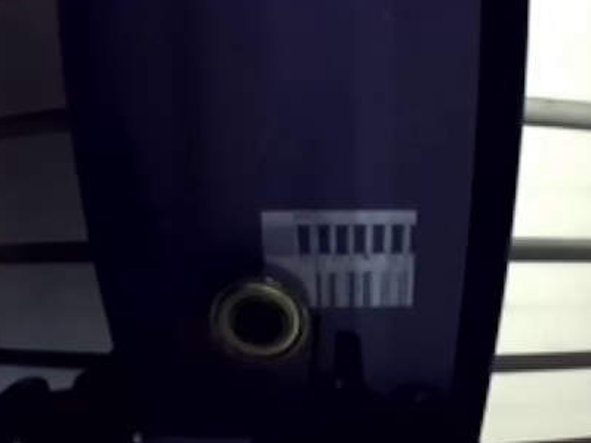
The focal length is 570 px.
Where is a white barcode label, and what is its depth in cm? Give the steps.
Position in the image: (344, 251)
Edge pixels: (265, 259), (413, 259)
Size in the image = 413 − 265 = 148 px
Real size ≈ 4.9 cm
Depth = focal length × real size / size in the image = 570 × 4.9 / 148 = 18.9 cm
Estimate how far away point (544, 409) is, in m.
0.231
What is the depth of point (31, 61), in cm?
16.0
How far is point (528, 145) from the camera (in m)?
0.177
